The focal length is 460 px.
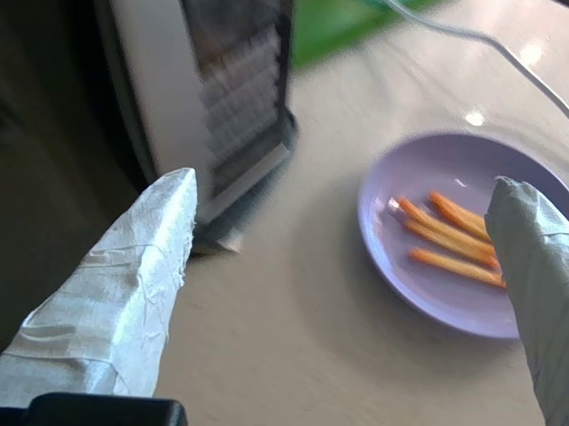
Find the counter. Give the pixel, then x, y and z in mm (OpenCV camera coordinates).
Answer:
(283, 325), at (-1, 85, 349)

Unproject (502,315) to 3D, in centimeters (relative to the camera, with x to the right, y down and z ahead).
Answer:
(16.9, 7.9, 35.2)

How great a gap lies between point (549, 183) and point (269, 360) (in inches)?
11.32

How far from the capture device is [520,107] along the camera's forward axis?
481mm

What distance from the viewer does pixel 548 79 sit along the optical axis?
0.505m

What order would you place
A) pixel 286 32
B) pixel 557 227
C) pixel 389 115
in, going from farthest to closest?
pixel 389 115 → pixel 286 32 → pixel 557 227

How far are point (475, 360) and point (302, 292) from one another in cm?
14.1

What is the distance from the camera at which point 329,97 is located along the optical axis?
48.0 centimetres

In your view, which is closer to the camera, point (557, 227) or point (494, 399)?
point (557, 227)

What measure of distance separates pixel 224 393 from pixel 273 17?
0.247 metres

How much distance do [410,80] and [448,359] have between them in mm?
298

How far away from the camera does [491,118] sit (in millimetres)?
471

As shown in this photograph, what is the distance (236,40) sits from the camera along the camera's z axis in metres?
0.267

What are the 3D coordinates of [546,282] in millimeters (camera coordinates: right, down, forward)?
(57, 15, 98)

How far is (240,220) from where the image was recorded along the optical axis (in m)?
0.392

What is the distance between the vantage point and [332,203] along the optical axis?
16.17 inches

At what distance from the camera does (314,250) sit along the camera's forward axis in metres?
0.386

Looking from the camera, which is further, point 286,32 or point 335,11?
point 335,11
